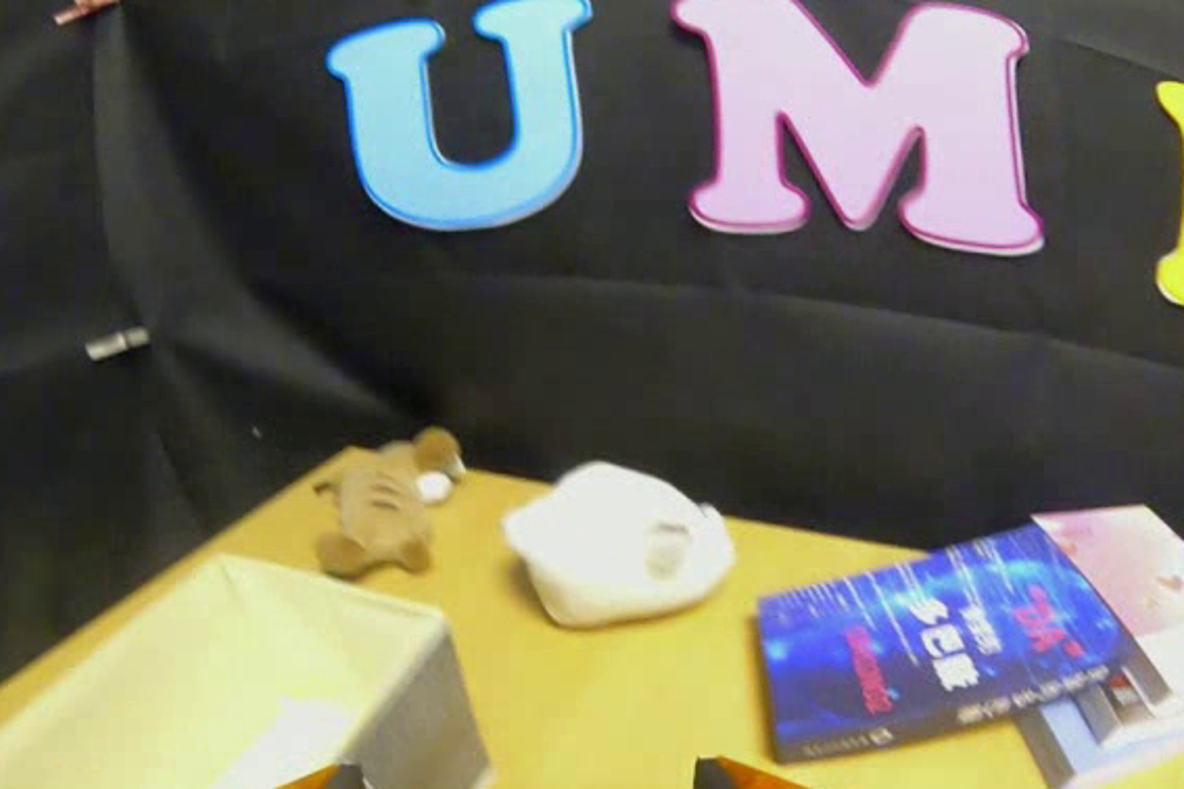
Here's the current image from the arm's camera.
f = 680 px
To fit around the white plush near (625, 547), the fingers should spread 15.1cm.
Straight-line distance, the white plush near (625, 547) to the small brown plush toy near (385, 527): 26.8cm.
